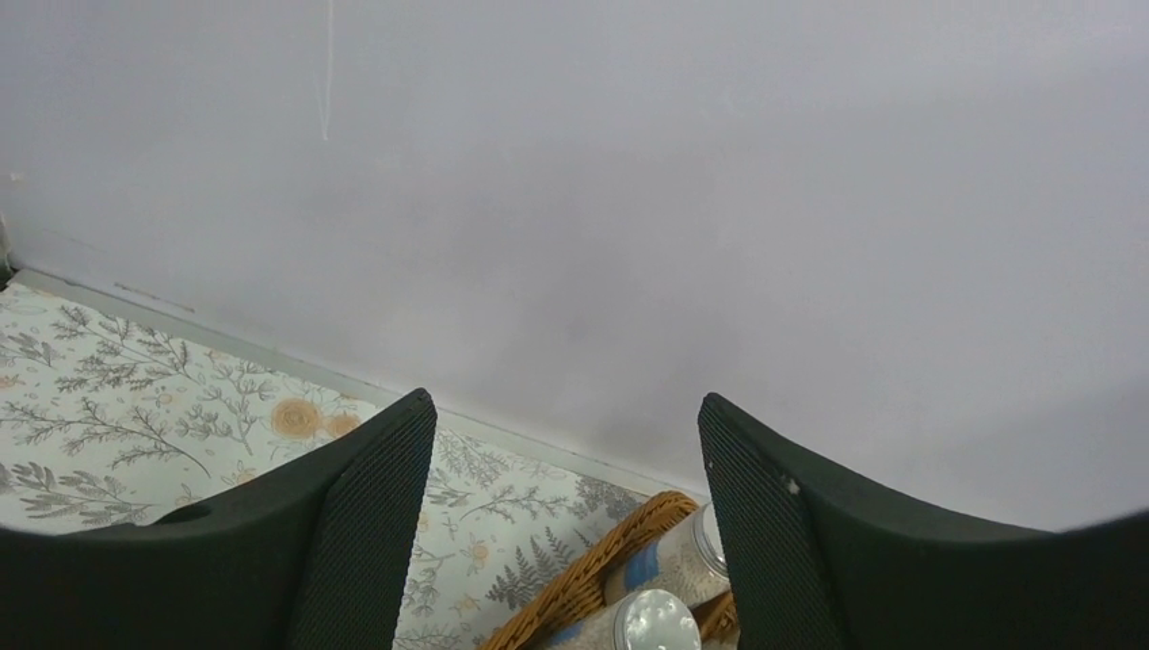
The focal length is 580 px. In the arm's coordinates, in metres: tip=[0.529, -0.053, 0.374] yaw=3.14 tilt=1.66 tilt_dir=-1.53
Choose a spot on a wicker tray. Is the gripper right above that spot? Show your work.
Wicker tray: at (539, 615)
Going straight down, the gripper lands: below the image
Error right in the image ≈ 0.129 m
Error up in the image ≈ 0.062 m
Image right, in the arm's axes = (cos(yaw), sin(yaw)) = (cos(3.14), sin(3.14)) = (-1.000, 0.002)
Image up, in the arm's axes = (-sin(yaw), cos(yaw)) = (-0.002, -1.000)
Move = error right × image right + error up × image up = 0.129 × (-1.000, 0.002) + 0.062 × (-0.002, -1.000) = (-0.129, -0.062) m
Target = tip + move = (0.529, -0.053) + (-0.129, -0.062) = (0.400, -0.115) m
Length of the move = √((-0.129)² + (-0.062)²) = 0.143 m
Lined up (within 0.02 m)? 0.143 ≥ 0.02, so no
